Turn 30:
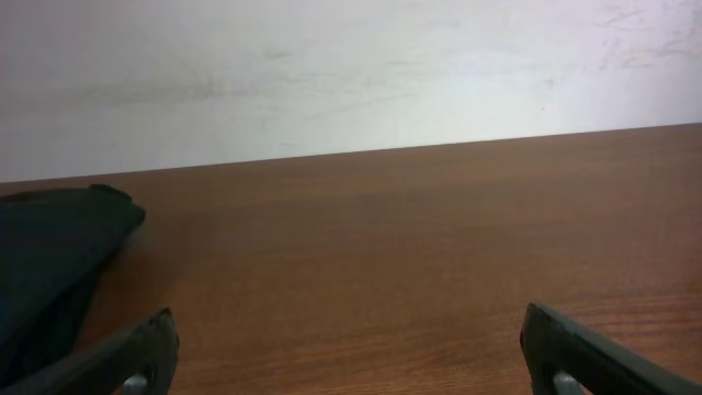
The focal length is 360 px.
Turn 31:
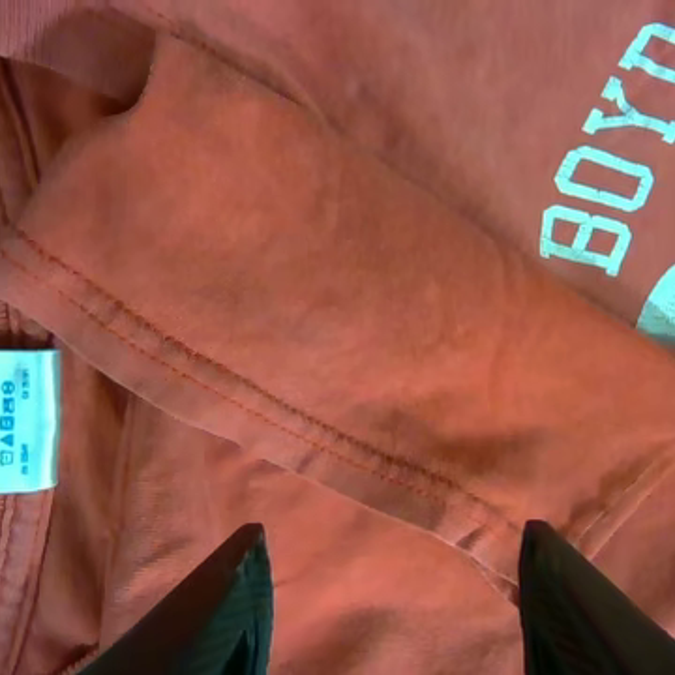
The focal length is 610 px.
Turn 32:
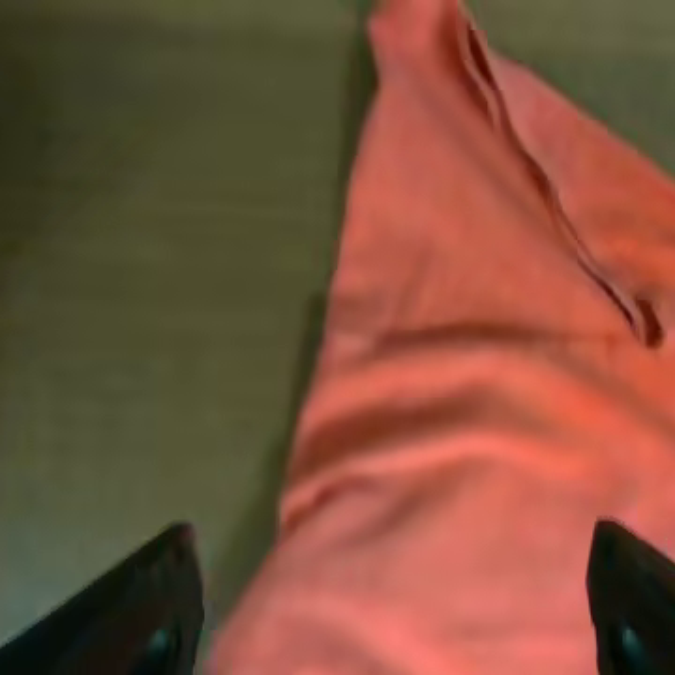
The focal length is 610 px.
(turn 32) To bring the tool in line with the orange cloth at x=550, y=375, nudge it right.
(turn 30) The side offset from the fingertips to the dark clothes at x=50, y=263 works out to 223 mm left.
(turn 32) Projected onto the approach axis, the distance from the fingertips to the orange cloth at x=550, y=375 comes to 145 mm.
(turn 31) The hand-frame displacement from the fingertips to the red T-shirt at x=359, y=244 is 11 mm left, 22 mm up and 88 mm forward.
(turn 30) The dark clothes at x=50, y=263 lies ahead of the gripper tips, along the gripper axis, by 141 mm.
